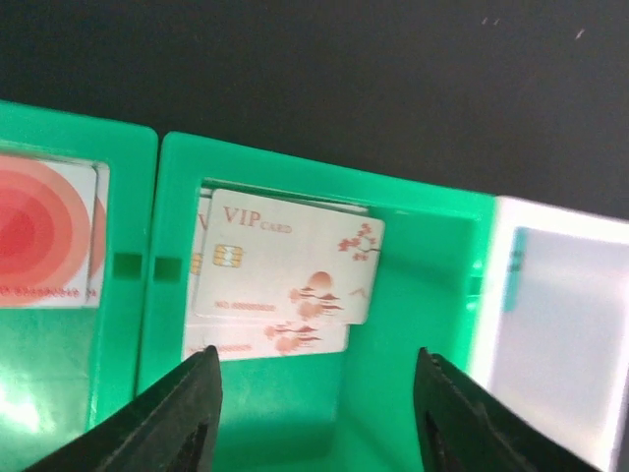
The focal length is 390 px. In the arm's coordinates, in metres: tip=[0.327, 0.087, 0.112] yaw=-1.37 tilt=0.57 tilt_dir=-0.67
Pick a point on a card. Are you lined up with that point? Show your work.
Card: pixel (296, 263)
Going straight down, the gripper lands at: (237, 299)
Offset right in the image ≈ 0.027 m
Offset up in the image ≈ 0.014 m
Image right, in the arm's axes = (cos(yaw), sin(yaw)) = (cos(-1.37), sin(-1.37)) = (0.199, -0.980)
Image up, in the arm's axes = (-sin(yaw), cos(yaw)) = (0.980, 0.199)
Move = offset right × image right + offset up × image up = 0.027 × (0.199, -0.980) + 0.014 × (0.980, 0.199) = (0.019, -0.024) m
Goal = tip + move = (0.327, 0.087) + (0.019, -0.024) = (0.346, 0.063) m
Distance to move = √(0.019² + (-0.024)²) = 0.031 m
Lined up (within 0.02 m)? 0.031 ≥ 0.02, so no
